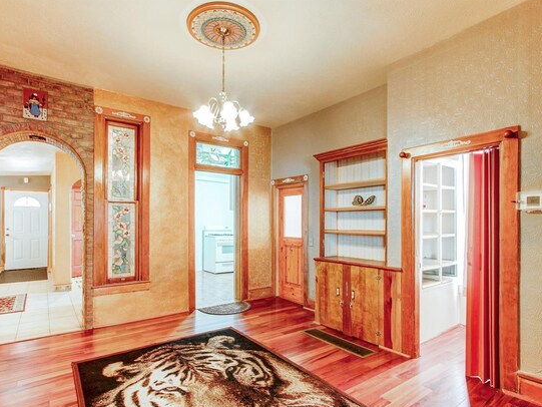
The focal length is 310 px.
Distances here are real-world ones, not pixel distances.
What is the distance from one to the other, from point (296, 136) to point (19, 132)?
4.10m

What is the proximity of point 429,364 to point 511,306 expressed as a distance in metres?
1.04

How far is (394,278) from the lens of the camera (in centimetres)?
361

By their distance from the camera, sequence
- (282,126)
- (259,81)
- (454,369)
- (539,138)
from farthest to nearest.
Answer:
(282,126)
(259,81)
(454,369)
(539,138)

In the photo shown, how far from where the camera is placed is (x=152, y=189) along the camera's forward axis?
4.67 meters

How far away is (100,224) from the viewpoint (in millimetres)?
4224

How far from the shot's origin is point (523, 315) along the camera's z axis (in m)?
2.66

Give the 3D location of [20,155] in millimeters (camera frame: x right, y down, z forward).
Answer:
(-5803, -1101, 6840)

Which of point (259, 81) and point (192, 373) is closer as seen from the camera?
point (192, 373)

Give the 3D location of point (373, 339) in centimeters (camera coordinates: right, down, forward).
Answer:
(122, 163, 376)

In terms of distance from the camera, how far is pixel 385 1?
2633mm

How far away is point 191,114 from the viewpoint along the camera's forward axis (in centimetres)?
507

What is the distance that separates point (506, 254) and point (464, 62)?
1.84 meters

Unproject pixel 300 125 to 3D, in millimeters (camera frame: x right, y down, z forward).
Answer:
(508, -1396, 5592)

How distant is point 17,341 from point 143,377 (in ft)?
6.89

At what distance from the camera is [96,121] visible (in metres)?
4.23

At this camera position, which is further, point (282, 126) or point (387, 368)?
point (282, 126)

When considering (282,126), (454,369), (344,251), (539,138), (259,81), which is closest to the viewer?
(539,138)

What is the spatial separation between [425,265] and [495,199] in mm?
1384

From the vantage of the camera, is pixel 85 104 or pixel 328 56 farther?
pixel 85 104

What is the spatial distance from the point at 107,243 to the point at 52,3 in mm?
2928

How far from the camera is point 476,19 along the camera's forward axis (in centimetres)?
293

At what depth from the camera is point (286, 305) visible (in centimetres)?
541
